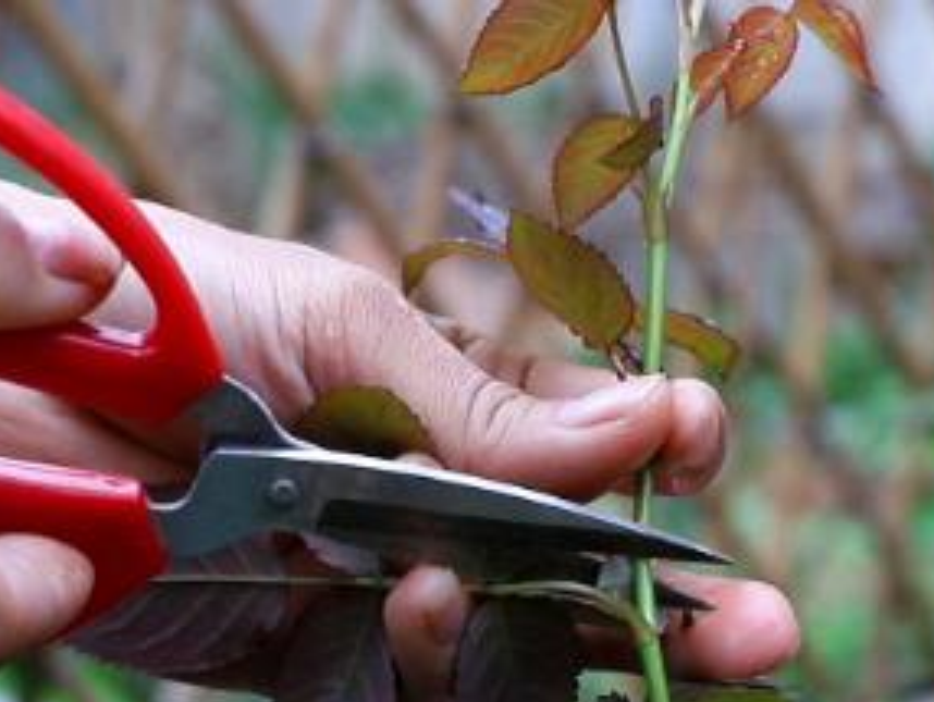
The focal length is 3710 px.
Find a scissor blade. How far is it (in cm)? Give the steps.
Position in the image: (396, 507)
Endpoints: (168, 507), (723, 559)
Size in pixels = sqrt((723 - 168)^2 + (559 - 507)^2) = 557 px
True size: about 8.9 cm
Distance from the camera = focal length * true size / size in pixels = 3710 * 8.9 / 557 = 59.3 cm
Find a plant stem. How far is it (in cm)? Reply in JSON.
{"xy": [644, 576], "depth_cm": 55.4}
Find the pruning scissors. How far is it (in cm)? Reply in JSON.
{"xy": [135, 377], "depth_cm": 58.6}
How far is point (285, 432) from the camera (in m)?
0.60
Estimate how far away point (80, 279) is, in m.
0.54
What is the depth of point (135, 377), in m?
0.59
